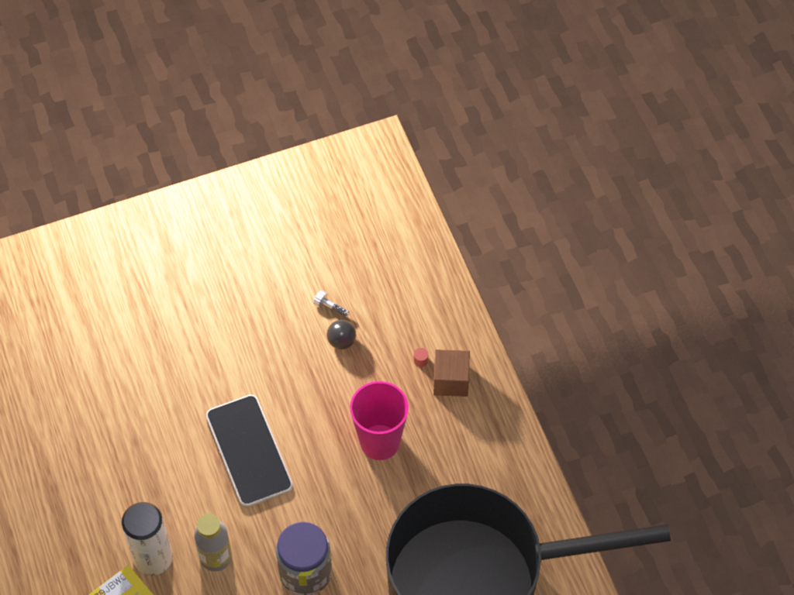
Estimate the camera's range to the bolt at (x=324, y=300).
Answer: 2.72 m
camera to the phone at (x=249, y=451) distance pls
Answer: 2.62 m
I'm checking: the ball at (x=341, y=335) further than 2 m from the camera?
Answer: yep
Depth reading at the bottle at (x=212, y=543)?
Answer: 2.46 m
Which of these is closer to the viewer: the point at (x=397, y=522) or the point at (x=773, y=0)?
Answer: the point at (x=397, y=522)
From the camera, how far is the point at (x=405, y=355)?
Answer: 2.70 m
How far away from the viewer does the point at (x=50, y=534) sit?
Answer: 2.56 m
